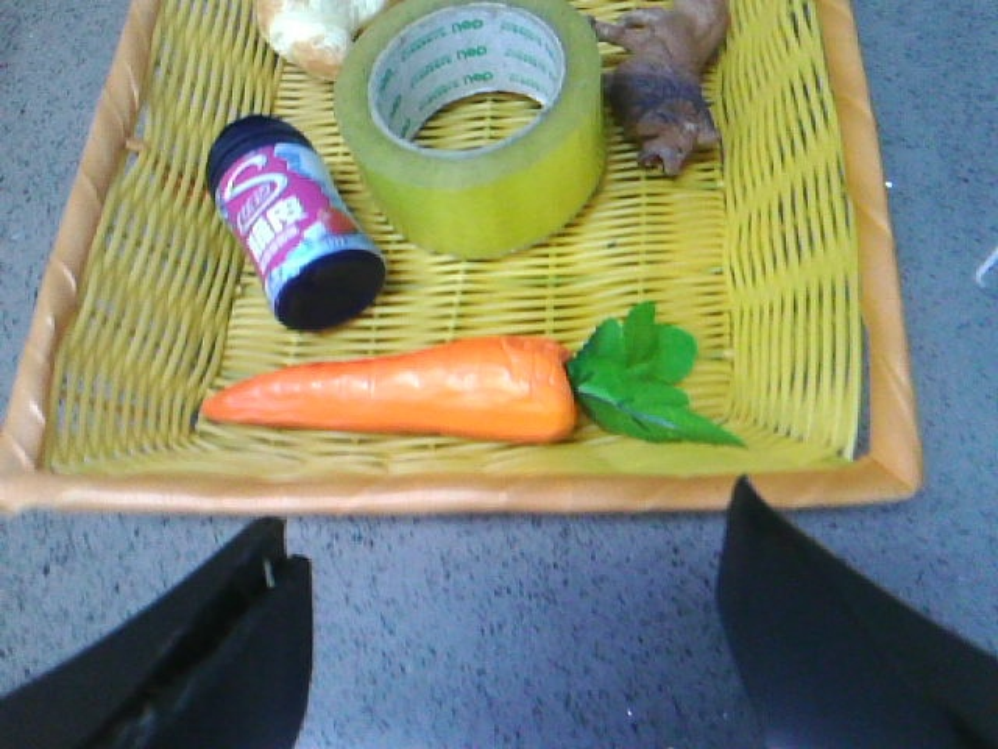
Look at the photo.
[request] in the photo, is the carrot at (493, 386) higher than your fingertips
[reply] Yes.
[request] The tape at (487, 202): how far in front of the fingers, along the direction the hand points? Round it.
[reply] Estimated 8 inches.
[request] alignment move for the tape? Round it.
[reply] Move 0 inches to the left and 1 inch up to align with the tape.
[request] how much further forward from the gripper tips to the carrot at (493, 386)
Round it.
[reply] Still 6 inches.
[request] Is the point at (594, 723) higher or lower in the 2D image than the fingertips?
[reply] In the 2D image, the point at (594, 723) appears lower than the fingertips.
